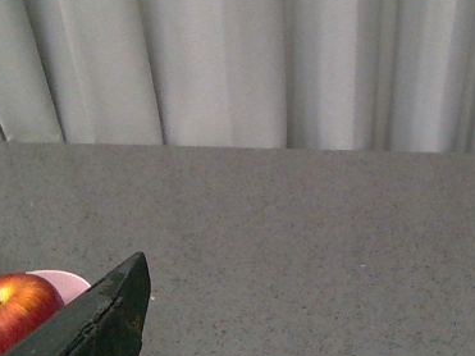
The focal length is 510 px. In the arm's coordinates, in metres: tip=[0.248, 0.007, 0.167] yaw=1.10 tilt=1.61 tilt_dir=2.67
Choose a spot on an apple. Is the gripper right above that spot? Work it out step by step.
Apple: pixel (1, 307)
Going straight down, the gripper lands: below the image
Gap right in the image ≈ -0.225 m
Gap up in the image ≈ 0.180 m
Image right, in the arm's axes = (cos(yaw), sin(yaw)) = (cos(1.10), sin(1.10)) = (0.454, 0.891)
Image up, in the arm's axes = (-sin(yaw), cos(yaw)) = (-0.891, 0.454)
Move = gap right × image right + gap up × image up = -0.225 × (0.454, 0.891) + 0.180 × (-0.891, 0.454) = (-0.263, -0.119) m
Target = tip + move = (0.248, 0.007) + (-0.263, -0.119) = (-0.015, -0.112) m
Length of the move = √((-0.263)² + (-0.119)²) = 0.289 m
Lined up (within 0.02 m)? 0.289 ≥ 0.02, so no
